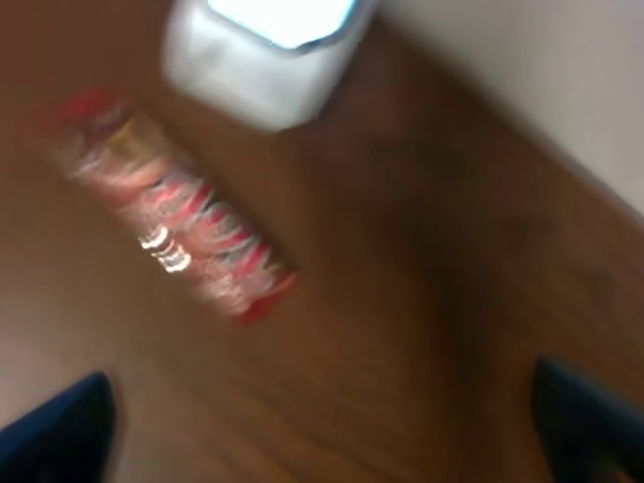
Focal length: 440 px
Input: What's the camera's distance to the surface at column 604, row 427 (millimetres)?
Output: About 69 mm
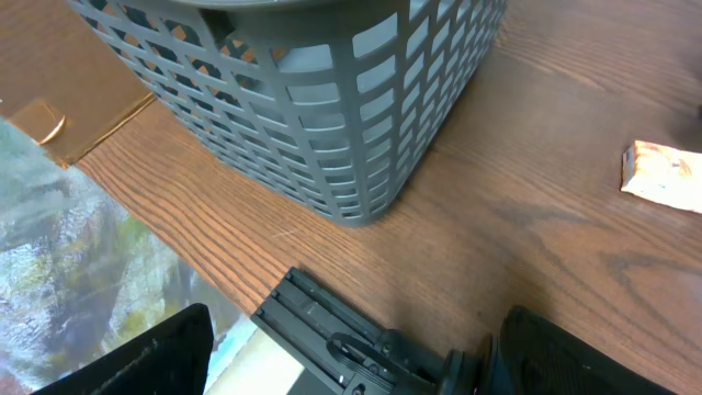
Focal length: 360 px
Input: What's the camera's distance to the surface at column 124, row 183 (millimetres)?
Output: About 445 mm
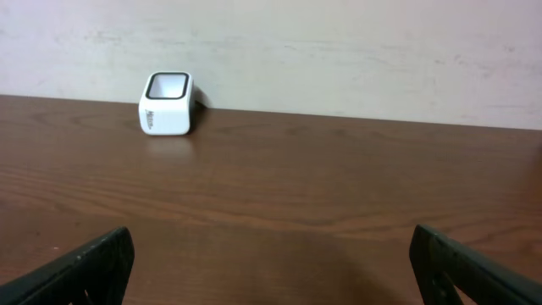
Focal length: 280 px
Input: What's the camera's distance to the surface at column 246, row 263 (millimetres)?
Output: About 279 mm
